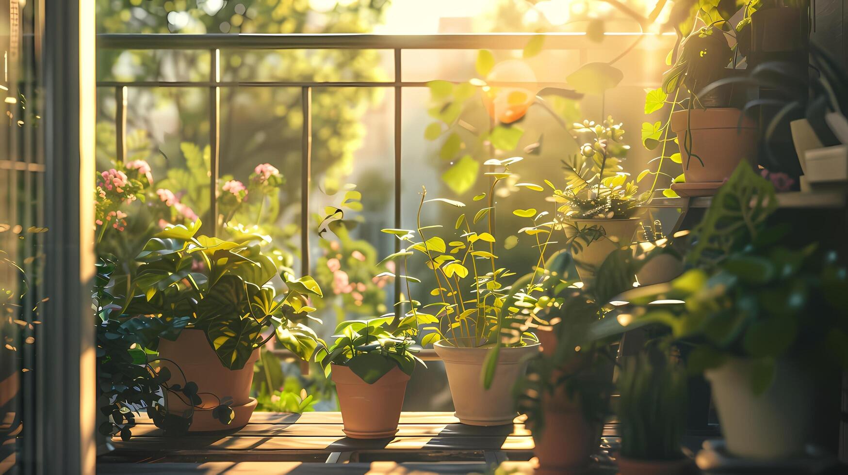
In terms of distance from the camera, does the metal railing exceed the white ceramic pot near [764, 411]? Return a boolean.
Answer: True
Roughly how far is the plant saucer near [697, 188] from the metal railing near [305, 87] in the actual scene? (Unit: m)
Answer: A straight line from the plant saucer near [697, 188] to the metal railing near [305, 87] would be 1.05m long.
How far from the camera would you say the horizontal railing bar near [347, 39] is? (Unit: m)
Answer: The horizontal railing bar near [347, 39] appears at a camera distance of 2.14m.
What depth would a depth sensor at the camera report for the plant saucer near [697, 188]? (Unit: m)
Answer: The plant saucer near [697, 188] sits 1.63m from the camera.
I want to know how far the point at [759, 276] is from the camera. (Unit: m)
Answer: The camera sees the point at [759, 276] at a depth of 1.07m.
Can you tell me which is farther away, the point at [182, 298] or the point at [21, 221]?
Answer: Comparing how far the point at [182, 298] and the point at [21, 221] are from the camera, the farther is the point at [182, 298].
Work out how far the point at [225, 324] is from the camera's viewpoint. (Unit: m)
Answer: The depth of the point at [225, 324] is 1.79m.
